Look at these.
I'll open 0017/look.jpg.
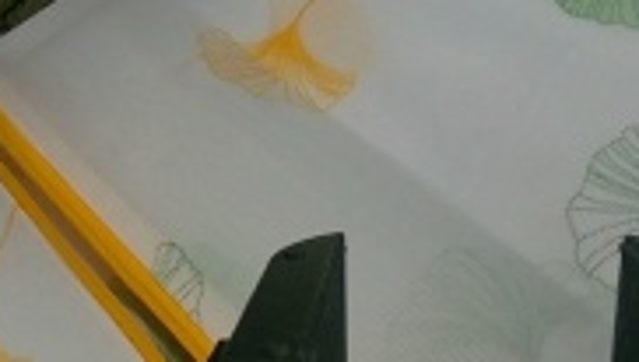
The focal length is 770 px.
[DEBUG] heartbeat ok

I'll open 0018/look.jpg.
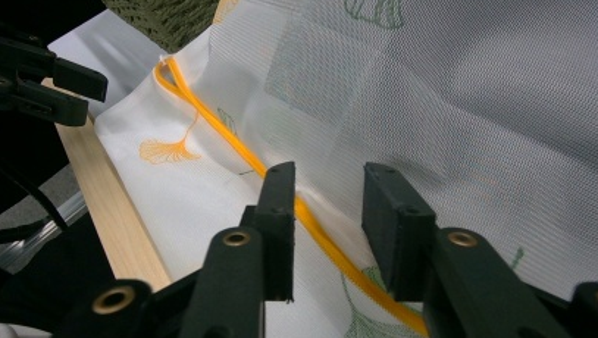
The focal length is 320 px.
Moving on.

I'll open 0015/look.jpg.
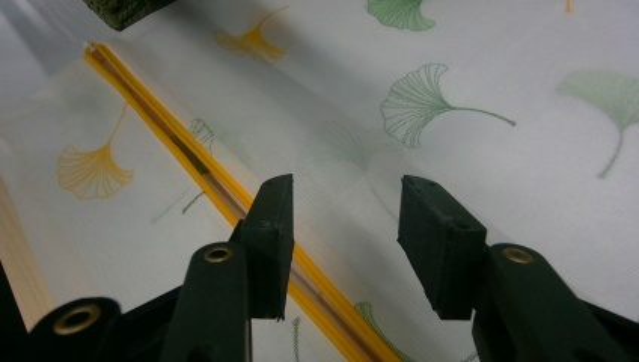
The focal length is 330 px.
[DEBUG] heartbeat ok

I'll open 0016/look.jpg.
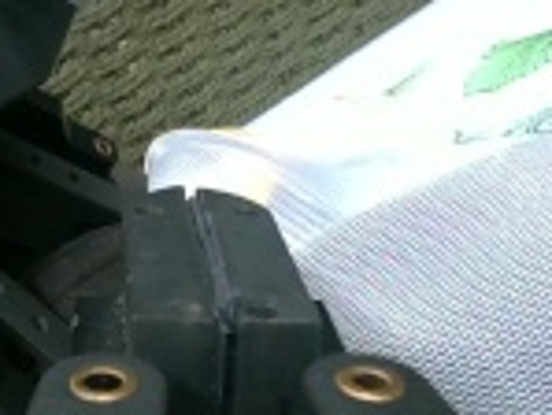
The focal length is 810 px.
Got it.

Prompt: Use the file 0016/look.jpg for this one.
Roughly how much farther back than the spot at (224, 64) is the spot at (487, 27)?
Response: Approx. 5.2 centimetres.

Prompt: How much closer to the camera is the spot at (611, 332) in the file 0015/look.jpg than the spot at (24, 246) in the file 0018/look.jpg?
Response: 117.1 centimetres.

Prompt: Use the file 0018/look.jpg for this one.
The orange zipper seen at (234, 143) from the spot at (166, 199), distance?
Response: Approx. 5.5 centimetres.

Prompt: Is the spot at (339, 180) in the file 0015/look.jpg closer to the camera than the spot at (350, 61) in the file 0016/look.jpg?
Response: Yep.

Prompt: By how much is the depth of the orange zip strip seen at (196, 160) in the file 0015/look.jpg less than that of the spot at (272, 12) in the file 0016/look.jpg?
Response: 18.1 centimetres.

